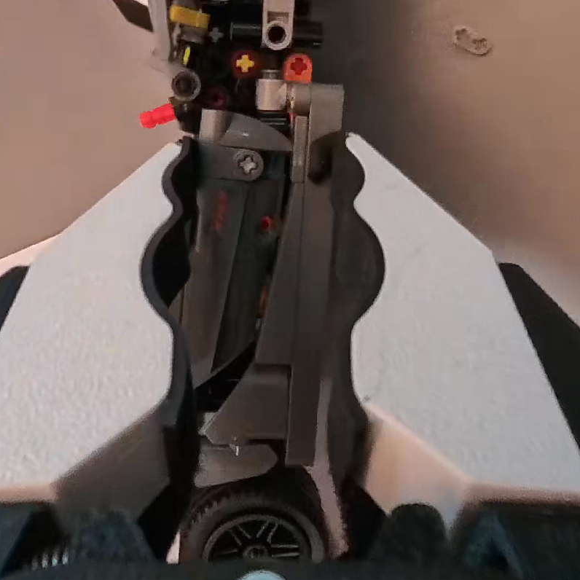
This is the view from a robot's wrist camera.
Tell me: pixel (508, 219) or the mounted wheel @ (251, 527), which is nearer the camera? the mounted wheel @ (251, 527)
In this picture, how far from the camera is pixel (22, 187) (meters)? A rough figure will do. about 0.31 meters
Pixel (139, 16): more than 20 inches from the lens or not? nope
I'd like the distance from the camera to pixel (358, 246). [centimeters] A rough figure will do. about 10 centimeters
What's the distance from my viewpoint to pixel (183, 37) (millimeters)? about 141 millimeters
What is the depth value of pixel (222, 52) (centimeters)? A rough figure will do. about 15 centimeters
